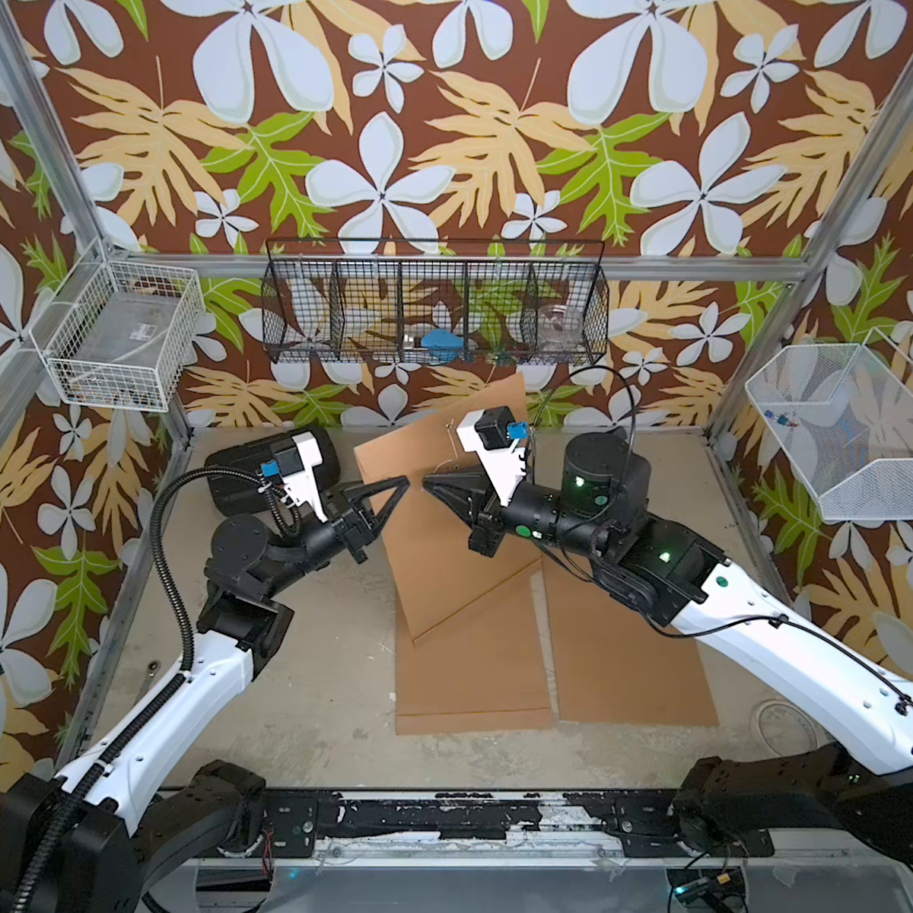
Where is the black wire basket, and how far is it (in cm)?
(408, 302), 99.1 cm
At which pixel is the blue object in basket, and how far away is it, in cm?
(442, 345), 95.8 cm
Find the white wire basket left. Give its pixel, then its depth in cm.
(138, 326), 88.5 cm
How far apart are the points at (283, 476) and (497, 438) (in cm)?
23.3
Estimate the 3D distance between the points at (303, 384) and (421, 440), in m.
0.62
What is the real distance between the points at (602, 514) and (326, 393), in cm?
83.3
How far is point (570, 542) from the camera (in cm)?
53.1
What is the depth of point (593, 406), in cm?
122.4
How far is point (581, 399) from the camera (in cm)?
120.1
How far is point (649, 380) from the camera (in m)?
1.17
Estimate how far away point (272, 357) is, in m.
0.94
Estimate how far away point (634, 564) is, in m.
0.48
